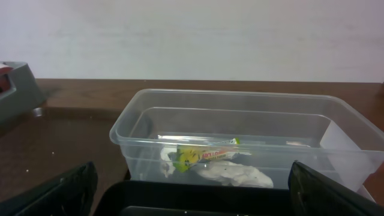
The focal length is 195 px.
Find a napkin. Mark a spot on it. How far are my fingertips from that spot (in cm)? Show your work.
Where the fingertips would meet: pixel (189, 178), depth ≈ 9.5 cm
Napkin: pixel (236, 175), depth ≈ 24.4 cm
Ahead = object depth - fingertip depth = 24.4 - 9.5 = 14.9 cm
Right of the fingertips ≈ 5.9 cm
Down from the fingertips ≈ 5.2 cm
Straight-line distance = √(ahead² + right² + down²) = √(14.9² + 5.9² + 5.2²) = 16.8 cm
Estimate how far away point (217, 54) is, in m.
0.58
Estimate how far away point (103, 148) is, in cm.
34.8
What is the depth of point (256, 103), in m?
0.32
